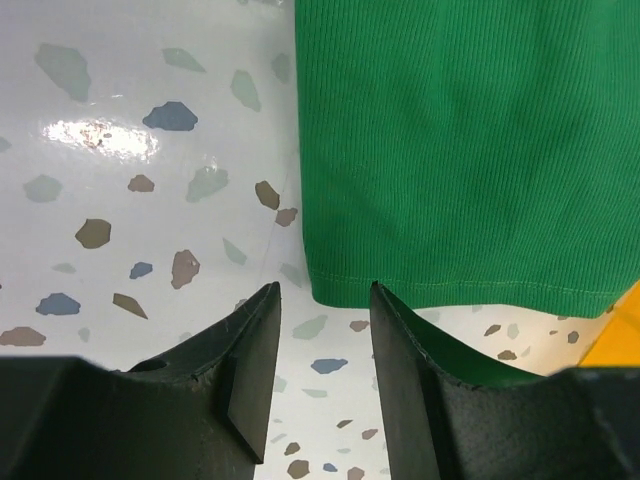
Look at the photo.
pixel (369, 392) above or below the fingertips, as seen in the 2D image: Below.
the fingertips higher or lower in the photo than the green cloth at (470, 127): Lower.
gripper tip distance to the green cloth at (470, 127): 0.08 m.
